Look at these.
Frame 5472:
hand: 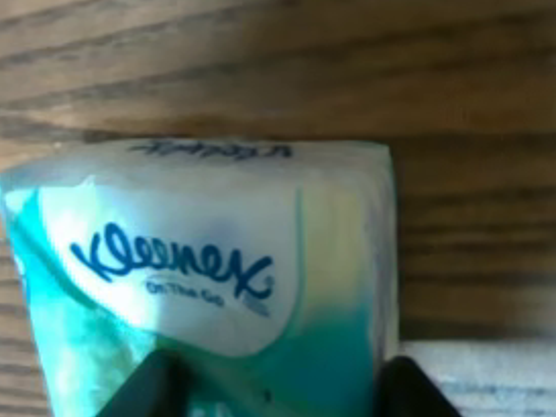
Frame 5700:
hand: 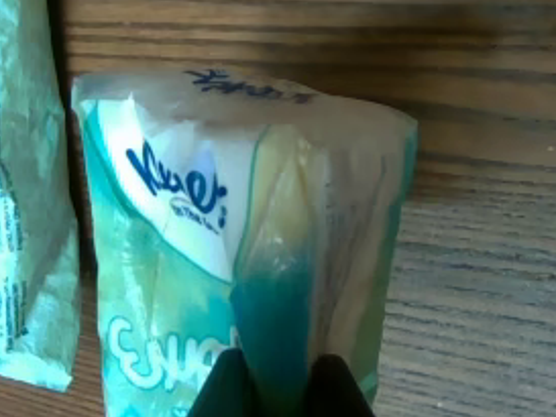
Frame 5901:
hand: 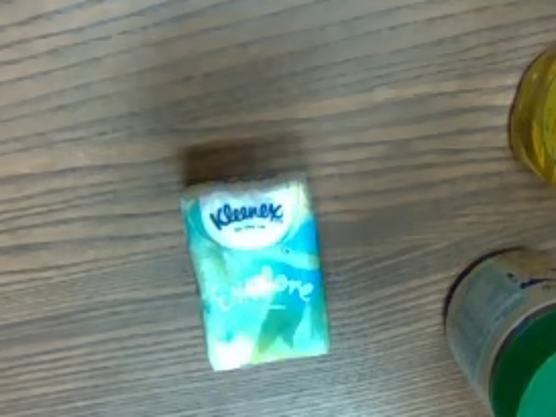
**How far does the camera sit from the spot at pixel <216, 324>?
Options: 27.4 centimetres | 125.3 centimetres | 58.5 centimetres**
27.4 centimetres

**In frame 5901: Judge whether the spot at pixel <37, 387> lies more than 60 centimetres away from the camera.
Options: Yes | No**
No

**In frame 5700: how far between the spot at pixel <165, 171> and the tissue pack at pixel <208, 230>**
1.1 centimetres

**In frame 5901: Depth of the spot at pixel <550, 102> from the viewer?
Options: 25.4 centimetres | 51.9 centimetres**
25.4 centimetres

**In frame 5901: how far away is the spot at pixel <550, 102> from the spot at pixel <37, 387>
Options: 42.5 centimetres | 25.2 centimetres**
25.2 centimetres

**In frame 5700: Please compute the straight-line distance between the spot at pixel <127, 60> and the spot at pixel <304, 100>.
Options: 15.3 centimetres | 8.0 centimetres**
8.0 centimetres

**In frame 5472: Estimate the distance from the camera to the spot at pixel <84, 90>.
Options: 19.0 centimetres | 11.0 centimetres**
11.0 centimetres

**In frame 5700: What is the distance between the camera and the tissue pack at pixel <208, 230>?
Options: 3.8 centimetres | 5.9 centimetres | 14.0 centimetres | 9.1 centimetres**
9.1 centimetres

